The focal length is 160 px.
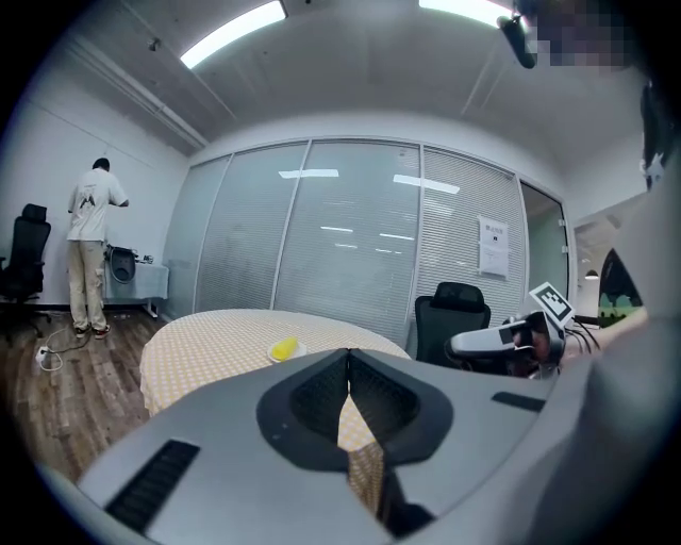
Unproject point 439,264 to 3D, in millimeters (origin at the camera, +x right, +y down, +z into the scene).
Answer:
(741, -56, 1101)

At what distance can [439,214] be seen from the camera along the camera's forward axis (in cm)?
113.0

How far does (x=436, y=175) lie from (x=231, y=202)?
2034 mm

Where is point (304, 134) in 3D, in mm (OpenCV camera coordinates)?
(-391, -1462, 1380)

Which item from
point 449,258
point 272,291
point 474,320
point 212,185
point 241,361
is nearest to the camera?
point 241,361

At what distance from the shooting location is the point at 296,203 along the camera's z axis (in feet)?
4.33

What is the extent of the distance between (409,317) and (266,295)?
3.778 feet

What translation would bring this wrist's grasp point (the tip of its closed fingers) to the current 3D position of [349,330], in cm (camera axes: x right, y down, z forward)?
(3.7, 28.0, 77.1)

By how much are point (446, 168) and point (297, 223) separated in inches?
56.03

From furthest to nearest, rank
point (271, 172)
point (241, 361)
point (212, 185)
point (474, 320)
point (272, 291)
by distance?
point (212, 185) → point (271, 172) → point (272, 291) → point (474, 320) → point (241, 361)

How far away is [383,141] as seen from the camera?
1.25m

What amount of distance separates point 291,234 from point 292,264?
0.26m

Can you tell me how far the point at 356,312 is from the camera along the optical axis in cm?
116.3

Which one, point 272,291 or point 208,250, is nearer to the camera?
point 272,291

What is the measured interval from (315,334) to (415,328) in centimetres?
75.9

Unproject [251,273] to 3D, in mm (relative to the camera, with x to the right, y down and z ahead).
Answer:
(-804, 10, 1327)

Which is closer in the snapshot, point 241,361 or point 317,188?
point 241,361

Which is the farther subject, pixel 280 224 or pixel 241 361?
pixel 280 224

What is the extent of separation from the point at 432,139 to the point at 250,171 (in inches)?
75.41

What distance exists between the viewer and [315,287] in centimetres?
122.8

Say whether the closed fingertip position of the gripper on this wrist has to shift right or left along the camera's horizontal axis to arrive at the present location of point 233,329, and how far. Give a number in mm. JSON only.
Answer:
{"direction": "left", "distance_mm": 453}

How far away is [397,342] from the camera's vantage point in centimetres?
109.4

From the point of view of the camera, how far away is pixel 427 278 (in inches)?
43.61

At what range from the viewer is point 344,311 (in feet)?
3.87

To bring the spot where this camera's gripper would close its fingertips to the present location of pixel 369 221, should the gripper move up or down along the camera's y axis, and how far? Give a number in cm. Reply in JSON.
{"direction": "up", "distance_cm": 44.3}

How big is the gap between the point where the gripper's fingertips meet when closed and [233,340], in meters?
0.58

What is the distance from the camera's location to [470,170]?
3.650 feet
